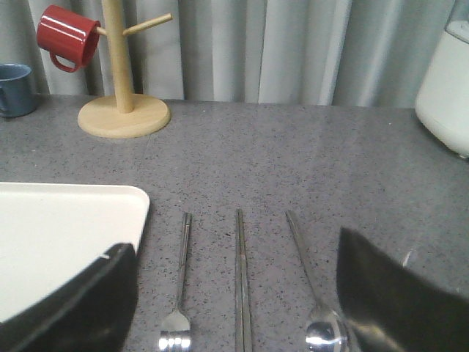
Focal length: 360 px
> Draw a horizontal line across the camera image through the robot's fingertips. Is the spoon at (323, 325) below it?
yes
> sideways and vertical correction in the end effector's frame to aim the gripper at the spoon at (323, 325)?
right: 76 millimeters, down: 169 millimeters
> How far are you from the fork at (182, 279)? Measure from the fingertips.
approximately 248 millimeters
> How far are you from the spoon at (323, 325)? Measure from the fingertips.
approximately 240 millimeters
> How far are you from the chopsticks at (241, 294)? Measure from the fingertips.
approximately 239 millimeters
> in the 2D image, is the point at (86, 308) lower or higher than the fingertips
lower
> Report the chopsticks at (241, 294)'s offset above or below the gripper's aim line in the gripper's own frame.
down: 159 millimeters
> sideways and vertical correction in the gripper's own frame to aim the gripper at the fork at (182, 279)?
left: 53 millimeters, down: 151 millimeters
